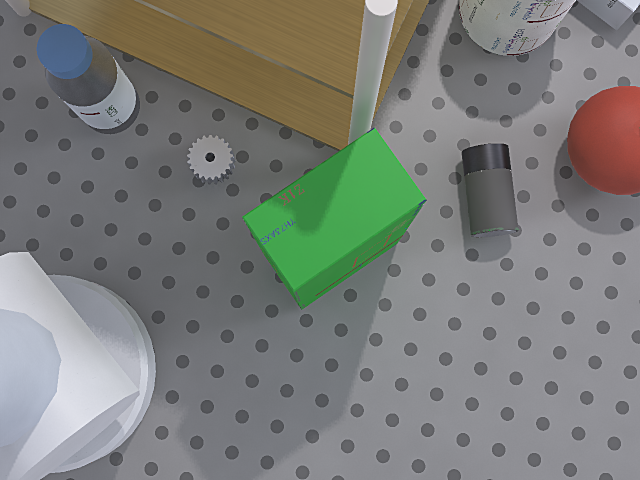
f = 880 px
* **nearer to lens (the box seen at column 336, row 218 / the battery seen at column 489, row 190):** The box
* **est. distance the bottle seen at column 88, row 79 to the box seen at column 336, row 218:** 7.9 inches
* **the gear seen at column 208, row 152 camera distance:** 24.4 inches
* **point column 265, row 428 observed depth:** 24.1 inches
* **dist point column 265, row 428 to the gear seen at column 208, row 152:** 7.8 inches
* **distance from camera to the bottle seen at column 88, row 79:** 21.4 inches
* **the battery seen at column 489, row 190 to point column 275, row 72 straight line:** 7.0 inches
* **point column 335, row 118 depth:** 25.0 inches
